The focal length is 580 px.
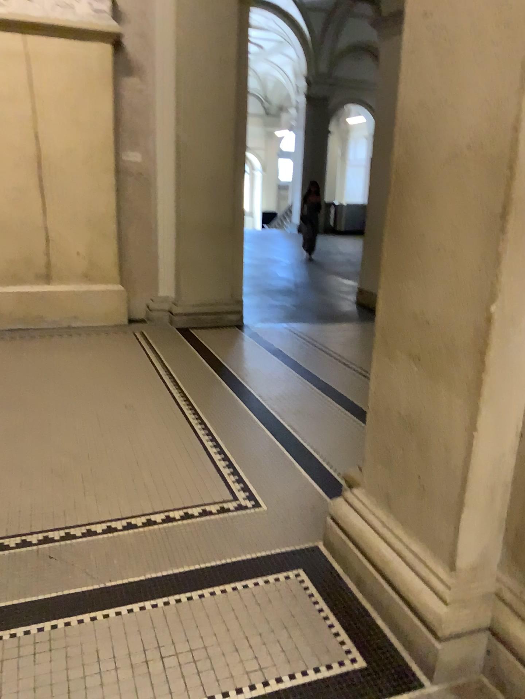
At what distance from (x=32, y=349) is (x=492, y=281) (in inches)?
161

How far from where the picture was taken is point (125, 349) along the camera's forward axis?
4812 mm

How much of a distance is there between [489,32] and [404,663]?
1762 mm

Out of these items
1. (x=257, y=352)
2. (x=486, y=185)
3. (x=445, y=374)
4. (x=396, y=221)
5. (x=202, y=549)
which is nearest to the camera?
(x=486, y=185)

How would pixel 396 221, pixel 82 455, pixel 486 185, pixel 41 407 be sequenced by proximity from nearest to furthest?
1. pixel 486 185
2. pixel 396 221
3. pixel 82 455
4. pixel 41 407

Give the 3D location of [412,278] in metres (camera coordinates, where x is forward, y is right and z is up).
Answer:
(1.79, 0.46, 0.21)

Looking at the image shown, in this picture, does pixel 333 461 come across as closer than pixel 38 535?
No

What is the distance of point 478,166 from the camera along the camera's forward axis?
4.96 ft

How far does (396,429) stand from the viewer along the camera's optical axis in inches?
77.2

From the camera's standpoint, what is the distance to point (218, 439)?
10.6 feet

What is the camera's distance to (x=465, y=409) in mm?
1630

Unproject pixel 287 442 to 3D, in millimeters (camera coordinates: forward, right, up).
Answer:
(3217, 130, -524)

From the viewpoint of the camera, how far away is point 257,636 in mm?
1824

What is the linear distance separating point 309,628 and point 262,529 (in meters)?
0.58

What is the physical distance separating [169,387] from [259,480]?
1398 millimetres

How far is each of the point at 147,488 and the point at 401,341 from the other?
1438mm

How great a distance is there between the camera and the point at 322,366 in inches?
178

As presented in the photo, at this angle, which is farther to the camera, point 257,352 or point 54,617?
point 257,352

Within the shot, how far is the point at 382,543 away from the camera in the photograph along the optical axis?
1963 mm

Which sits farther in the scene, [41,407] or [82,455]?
[41,407]

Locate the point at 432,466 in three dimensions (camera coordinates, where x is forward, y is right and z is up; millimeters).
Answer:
(1781, 514, -365)

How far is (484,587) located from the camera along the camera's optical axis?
1730 mm

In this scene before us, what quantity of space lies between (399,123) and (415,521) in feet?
4.13
